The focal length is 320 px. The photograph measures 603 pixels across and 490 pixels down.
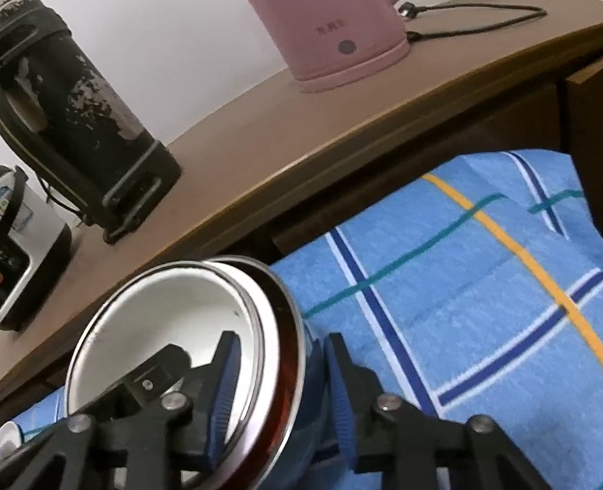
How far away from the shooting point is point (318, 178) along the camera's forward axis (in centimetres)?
21.8

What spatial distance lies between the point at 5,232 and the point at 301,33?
41.7 cm

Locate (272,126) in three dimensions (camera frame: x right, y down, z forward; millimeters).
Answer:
(-27, -116, 295)

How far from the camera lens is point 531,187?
177 mm

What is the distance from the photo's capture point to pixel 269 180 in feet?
0.701

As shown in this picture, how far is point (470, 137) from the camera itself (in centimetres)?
22.5

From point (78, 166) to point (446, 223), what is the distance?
0.310 meters

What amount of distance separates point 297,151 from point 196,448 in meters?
0.199

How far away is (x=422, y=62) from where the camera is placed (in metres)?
0.247

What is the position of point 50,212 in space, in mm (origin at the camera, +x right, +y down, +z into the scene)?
(-367, -53, 361)

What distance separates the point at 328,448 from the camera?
0.119 meters

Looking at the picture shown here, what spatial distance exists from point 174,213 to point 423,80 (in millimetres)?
238

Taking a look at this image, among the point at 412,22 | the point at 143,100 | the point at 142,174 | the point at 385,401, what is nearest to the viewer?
the point at 385,401

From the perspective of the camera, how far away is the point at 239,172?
24.8 cm

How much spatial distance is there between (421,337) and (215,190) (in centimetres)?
19.0

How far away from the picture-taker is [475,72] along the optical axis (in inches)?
7.61

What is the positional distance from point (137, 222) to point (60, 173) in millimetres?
97

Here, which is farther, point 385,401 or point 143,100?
point 143,100

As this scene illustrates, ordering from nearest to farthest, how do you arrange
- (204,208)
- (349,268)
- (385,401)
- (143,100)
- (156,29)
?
(385,401), (349,268), (204,208), (156,29), (143,100)

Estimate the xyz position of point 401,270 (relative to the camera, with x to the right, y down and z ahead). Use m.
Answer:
(0.055, 0.013, 0.167)

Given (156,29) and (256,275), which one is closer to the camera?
(256,275)

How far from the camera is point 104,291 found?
23.3 cm

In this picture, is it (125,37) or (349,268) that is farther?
(125,37)
